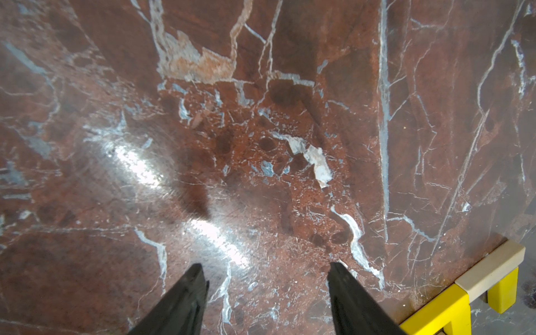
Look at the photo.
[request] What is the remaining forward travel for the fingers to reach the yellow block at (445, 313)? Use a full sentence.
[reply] Along the tool axis, the yellow block at (445, 313) sits beyond the tool tip by 6.1 centimetres.
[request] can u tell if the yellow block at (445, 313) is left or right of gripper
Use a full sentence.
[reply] Relative to the end effector, the yellow block at (445, 313) falls on the right.
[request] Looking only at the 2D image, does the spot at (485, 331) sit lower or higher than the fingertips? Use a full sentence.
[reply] The spot at (485, 331) is lower in the 2D image.
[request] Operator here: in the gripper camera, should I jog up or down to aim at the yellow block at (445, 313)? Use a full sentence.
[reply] Aiming the end effector at the yellow block at (445, 313) requires, in the camera image, a move down.
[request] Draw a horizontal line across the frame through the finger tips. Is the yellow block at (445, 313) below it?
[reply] Yes.
